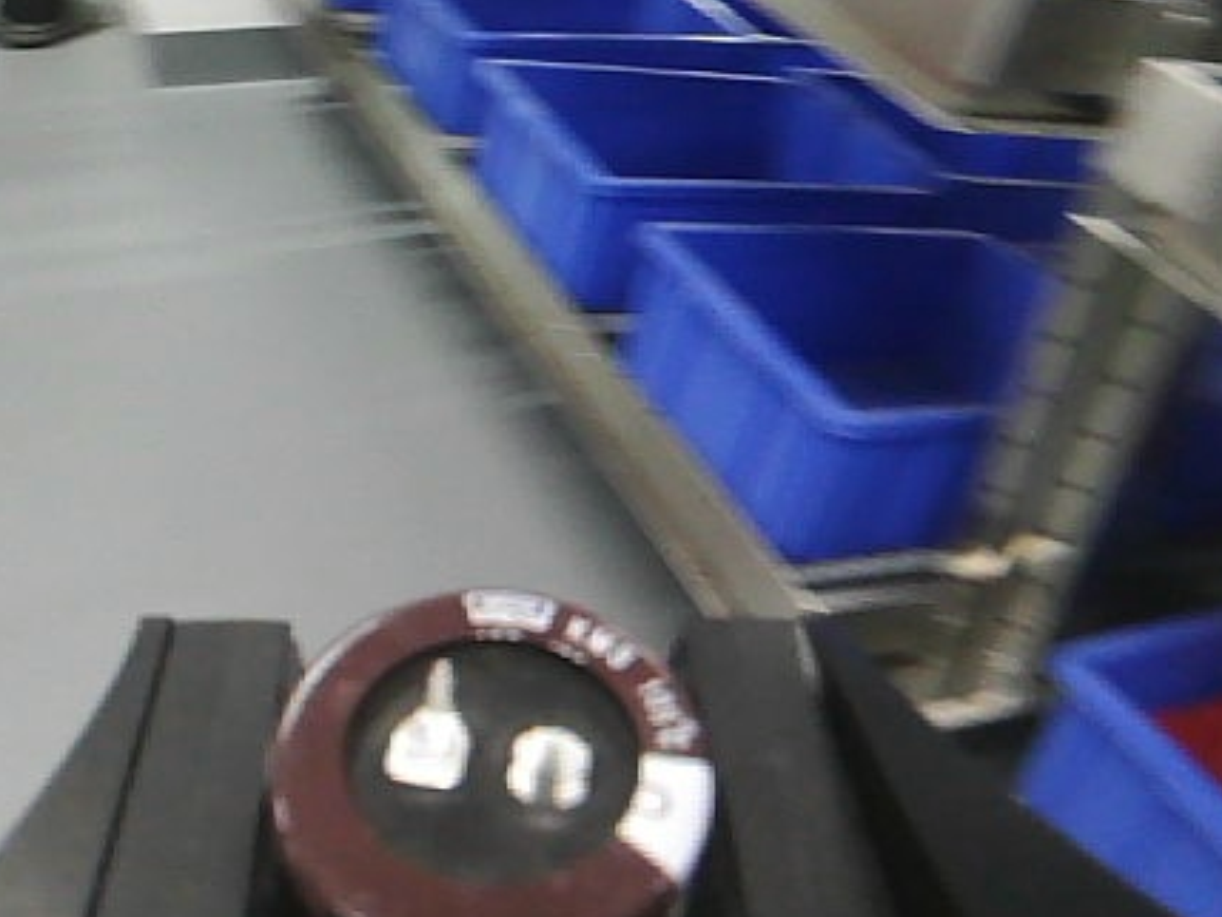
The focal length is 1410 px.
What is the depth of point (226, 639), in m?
0.119
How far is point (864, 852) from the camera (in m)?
0.099
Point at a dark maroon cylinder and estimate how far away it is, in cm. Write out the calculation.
Position in the image: (485, 795)
Edges: (272, 828), (710, 828)
Apparent size = 710 - 272 = 438 px
True size: about 3.0 cm
Distance = focal length * true size / apparent size = 1410 * 3.0 / 438 = 9.7 cm
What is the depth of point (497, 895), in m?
0.095
